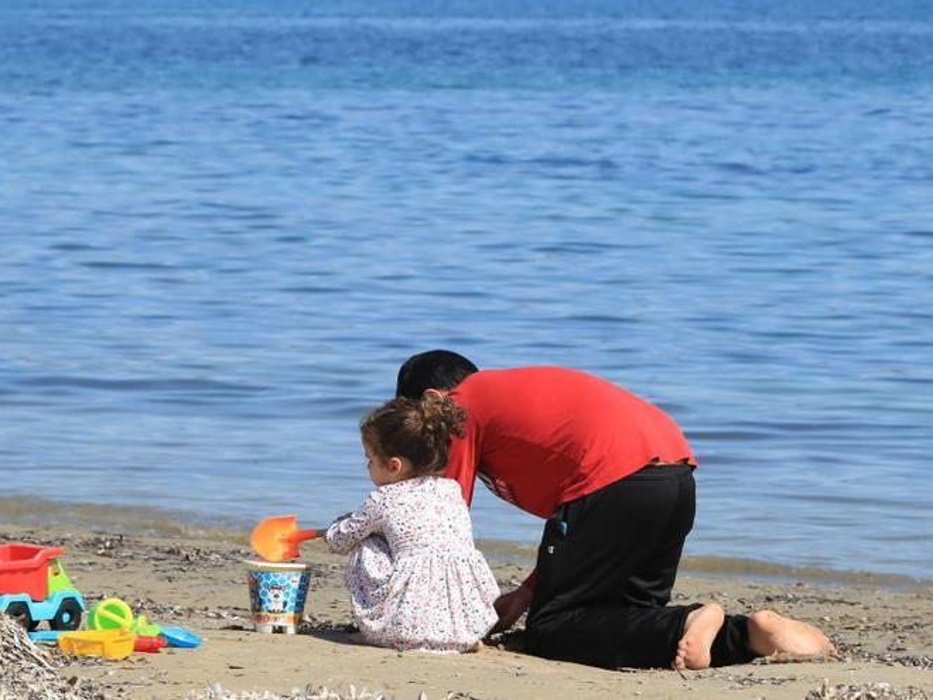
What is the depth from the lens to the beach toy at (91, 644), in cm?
1078.9
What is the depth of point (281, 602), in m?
12.125
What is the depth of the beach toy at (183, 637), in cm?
1117.2
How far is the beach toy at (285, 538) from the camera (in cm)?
1241.4
